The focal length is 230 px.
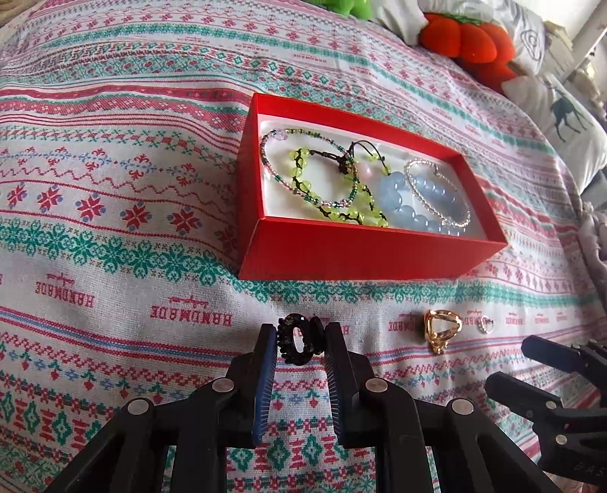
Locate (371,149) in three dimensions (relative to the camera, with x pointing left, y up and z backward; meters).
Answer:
(-0.047, 0.074, -0.181)

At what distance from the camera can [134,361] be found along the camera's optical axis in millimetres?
108

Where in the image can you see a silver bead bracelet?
[436,193]

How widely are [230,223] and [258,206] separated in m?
0.055

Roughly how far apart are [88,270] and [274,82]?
223 mm

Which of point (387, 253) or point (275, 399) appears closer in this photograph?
point (275, 399)

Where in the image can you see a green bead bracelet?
(330, 193)

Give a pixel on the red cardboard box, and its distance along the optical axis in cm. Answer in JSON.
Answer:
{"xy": [364, 254], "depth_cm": 14.2}

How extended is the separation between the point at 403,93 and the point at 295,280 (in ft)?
1.048

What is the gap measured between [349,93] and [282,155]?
0.164 meters

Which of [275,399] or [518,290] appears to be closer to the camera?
[275,399]

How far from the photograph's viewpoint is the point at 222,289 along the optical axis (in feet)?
0.443

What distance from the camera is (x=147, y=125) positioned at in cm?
15.6

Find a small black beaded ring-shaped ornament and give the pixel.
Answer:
[300,338]

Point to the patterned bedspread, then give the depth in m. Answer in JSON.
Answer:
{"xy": [114, 228], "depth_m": 0.123}

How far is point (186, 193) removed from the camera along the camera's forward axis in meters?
0.147

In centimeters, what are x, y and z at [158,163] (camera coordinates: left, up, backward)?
(8.8, 5.5, -14.6)

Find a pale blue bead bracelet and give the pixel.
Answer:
[414, 205]

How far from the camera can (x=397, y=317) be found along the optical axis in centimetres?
17.1

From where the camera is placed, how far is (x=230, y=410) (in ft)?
0.226

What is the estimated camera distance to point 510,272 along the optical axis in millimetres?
232

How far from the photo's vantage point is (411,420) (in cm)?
6.0

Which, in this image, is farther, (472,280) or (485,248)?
(472,280)
